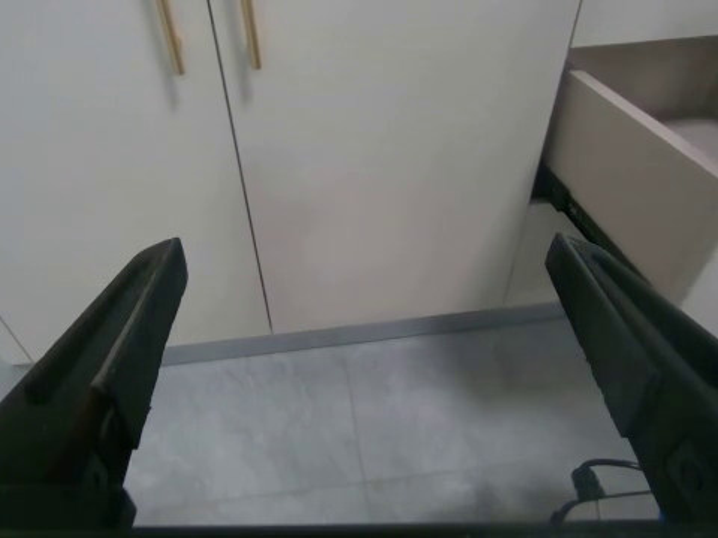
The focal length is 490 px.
Between the cabinet doors located at <352, 165> and the spot at pixel <307, 514>, the greater distance from the camera belongs to the spot at pixel <307, 514>.
From the camera, the spot at pixel <530, 381> is more distant than the spot at pixel <413, 70> by 357 mm.
The spot at pixel <566, 79> has a depth from the camera of 625 mm.
The spot at pixel <160, 172> sits 597 mm from the camera.
In camera coordinates, the spot at pixel <201, 117> has a depth of 559 mm.
The spot at pixel <555, 342> is at a depth of 984 mm.
The spot at pixel <201, 117> lies at a distance from the cabinet doors located at <352, 165> of about 198 mm.
The spot at pixel <307, 514> and the spot at pixel <566, 79> sit about 730 mm from each other.
